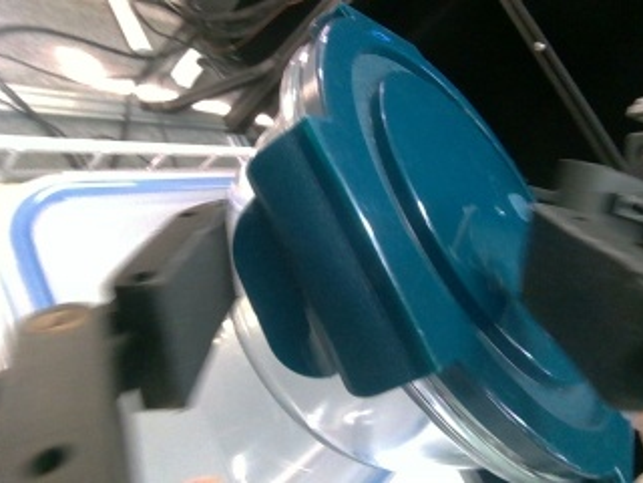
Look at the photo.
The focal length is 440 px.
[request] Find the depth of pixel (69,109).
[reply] Its depth is about 128.7 cm.
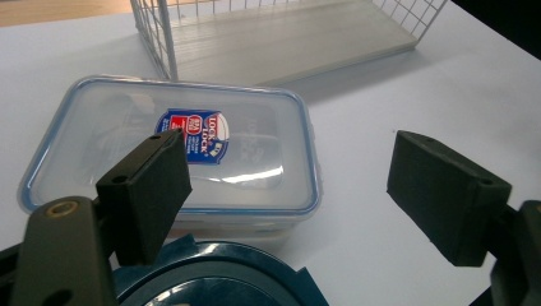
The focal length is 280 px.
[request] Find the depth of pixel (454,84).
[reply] Its depth is about 42.1 cm.
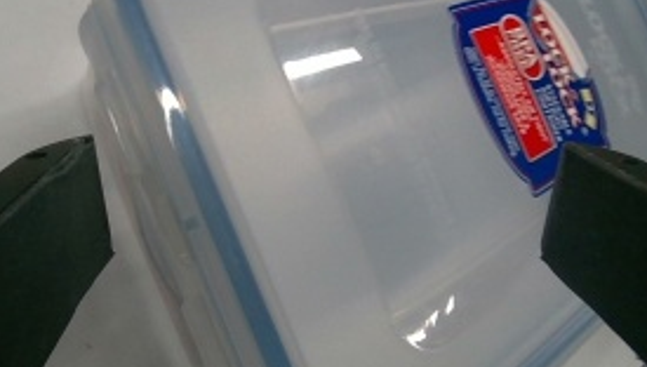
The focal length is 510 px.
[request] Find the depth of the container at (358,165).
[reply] Its depth is about 10.3 cm.
